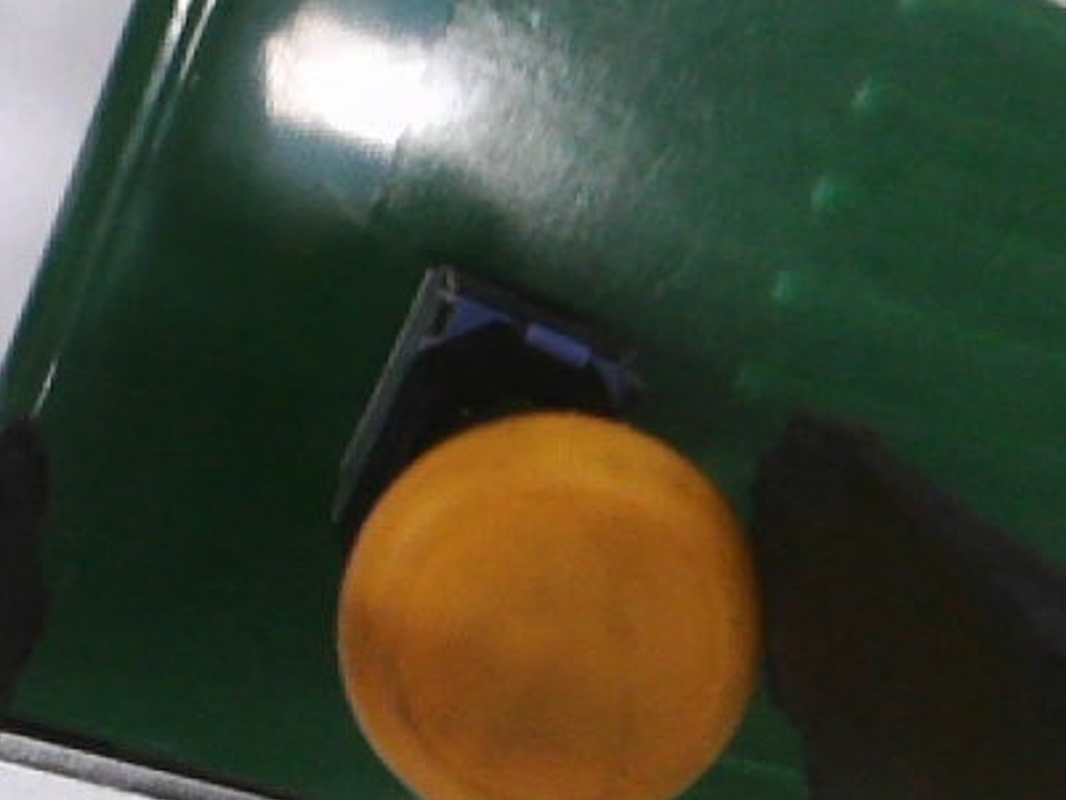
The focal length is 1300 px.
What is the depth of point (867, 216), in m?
0.194
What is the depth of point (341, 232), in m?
0.182
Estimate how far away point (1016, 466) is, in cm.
20.5
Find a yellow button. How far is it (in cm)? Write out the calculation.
Position in the image: (548, 601)
Edge pixels: (338, 627), (756, 627)
Span in the image = 756 - 338 = 418 px
Real span ≈ 3.9 cm
Distance = focal length * real span / span in the image = 1300 * 3.9 / 418 = 12.1 cm
